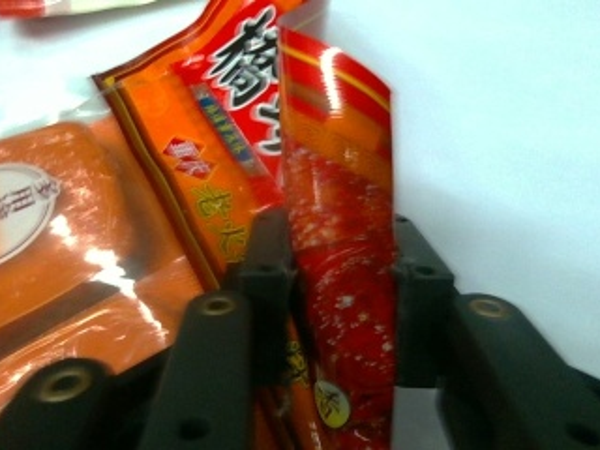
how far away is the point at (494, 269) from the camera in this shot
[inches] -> 4.5 inches
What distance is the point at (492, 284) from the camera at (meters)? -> 0.112 meters
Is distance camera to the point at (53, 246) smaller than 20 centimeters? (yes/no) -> yes
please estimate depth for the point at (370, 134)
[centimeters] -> 8.0 centimeters
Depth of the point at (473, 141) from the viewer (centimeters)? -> 13.6 centimeters
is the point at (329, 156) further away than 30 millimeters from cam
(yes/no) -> yes
